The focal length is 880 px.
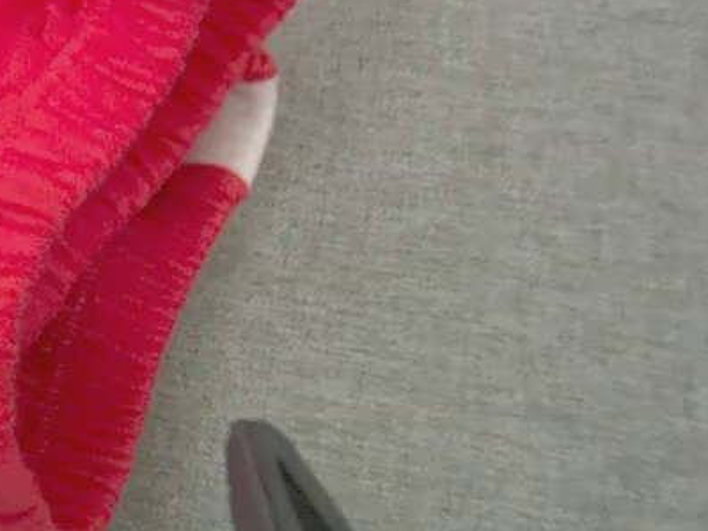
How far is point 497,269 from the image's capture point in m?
0.160

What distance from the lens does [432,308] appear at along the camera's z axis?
15.5cm

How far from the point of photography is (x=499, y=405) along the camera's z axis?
0.150 metres

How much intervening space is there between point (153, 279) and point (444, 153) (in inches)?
2.34

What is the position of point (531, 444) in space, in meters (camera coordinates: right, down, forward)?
(0.026, 0.028, 0.148)

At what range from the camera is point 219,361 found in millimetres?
144

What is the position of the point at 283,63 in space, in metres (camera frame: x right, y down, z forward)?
(-0.013, -0.038, 0.173)

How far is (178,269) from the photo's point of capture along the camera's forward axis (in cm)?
13.9

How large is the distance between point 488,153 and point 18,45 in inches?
3.34

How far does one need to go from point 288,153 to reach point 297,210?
12mm

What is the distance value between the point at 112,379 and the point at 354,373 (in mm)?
40

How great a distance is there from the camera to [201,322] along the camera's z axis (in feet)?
0.480

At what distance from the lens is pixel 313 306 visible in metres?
0.151

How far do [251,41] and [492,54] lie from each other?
0.206 feet

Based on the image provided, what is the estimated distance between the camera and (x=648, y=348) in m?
0.159

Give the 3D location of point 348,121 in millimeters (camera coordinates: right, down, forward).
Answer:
(-2, -26, 169)

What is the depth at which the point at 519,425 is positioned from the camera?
0.490 ft
